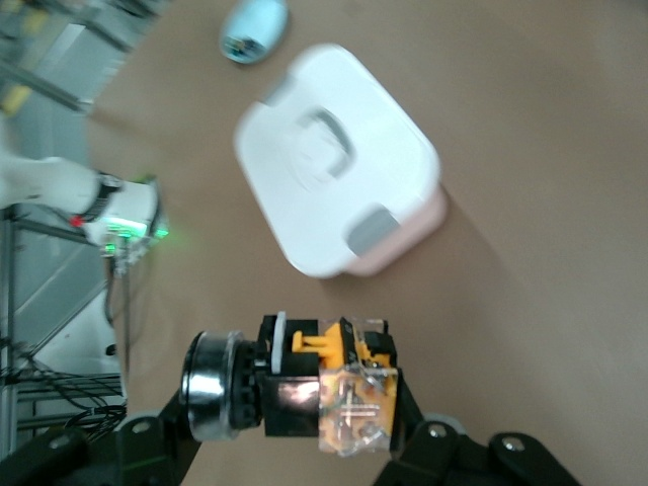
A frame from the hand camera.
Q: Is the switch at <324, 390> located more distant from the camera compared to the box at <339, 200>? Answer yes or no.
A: no
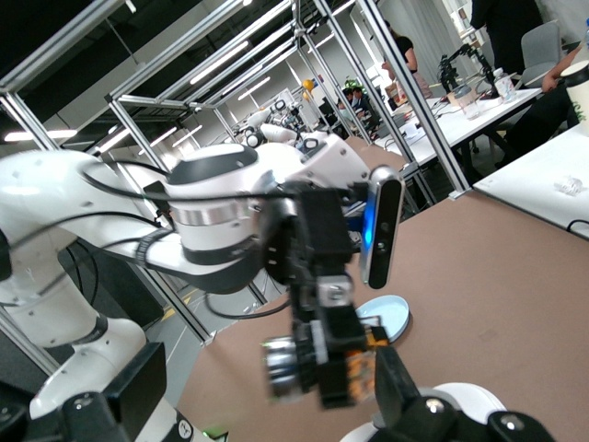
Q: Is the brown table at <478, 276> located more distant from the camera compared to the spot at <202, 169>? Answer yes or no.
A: yes
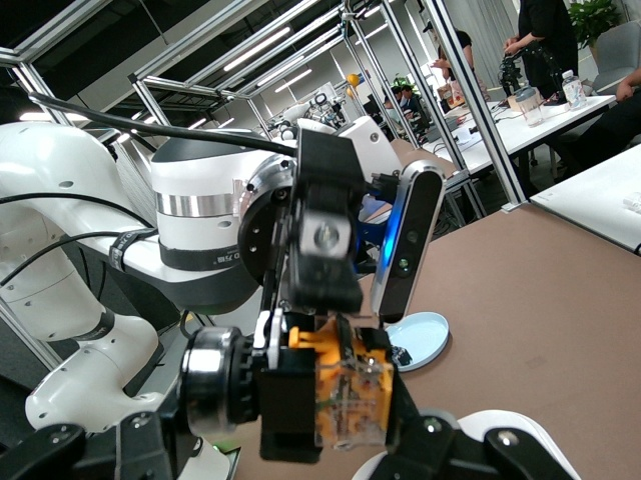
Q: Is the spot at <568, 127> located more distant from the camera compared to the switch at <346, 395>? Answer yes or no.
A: yes
